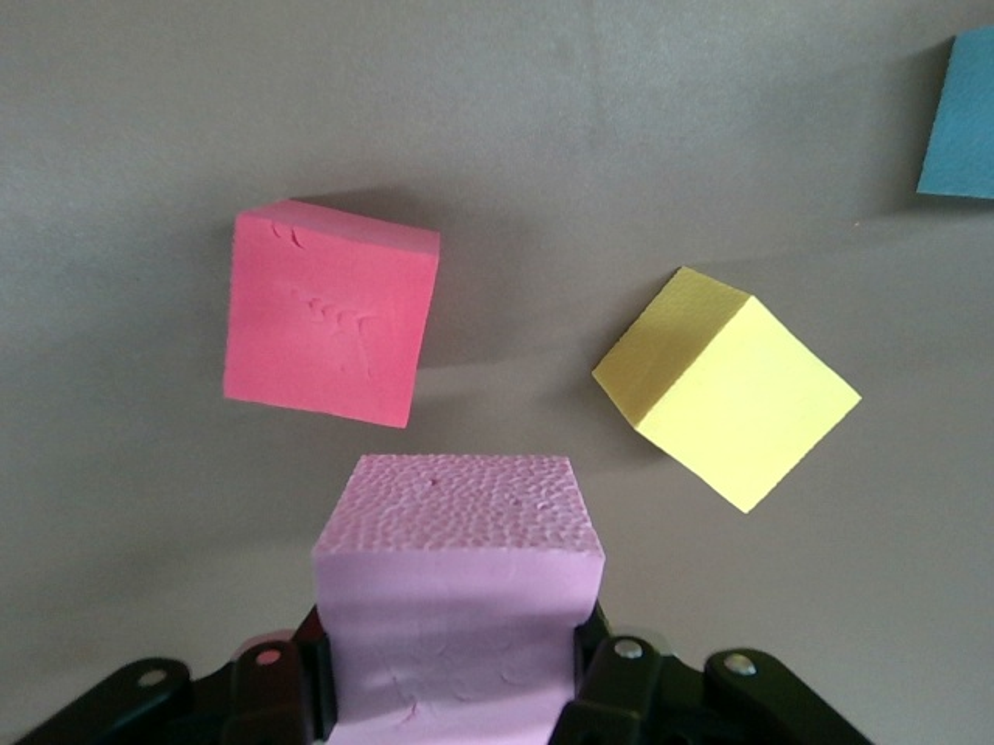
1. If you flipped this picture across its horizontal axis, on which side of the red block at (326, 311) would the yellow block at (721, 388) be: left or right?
right
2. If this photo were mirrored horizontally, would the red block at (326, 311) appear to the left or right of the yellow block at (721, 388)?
right
